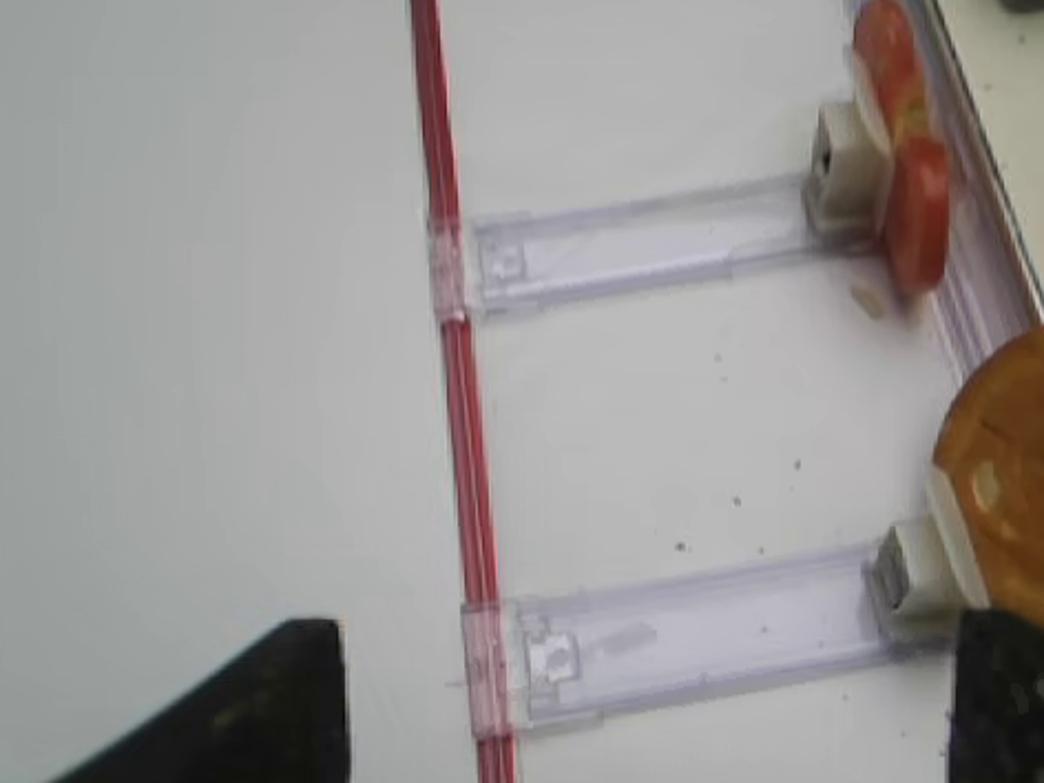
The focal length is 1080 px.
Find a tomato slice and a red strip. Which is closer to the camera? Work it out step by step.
Tomato slice: pixel (916, 213), depth ≈ 31.7 cm
Red strip: pixel (465, 403), depth ≈ 35.7 cm
Compare the depths: 31.7 < 35.7
Answer: tomato slice
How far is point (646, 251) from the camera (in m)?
0.378
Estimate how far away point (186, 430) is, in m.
0.359
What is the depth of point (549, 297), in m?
0.372
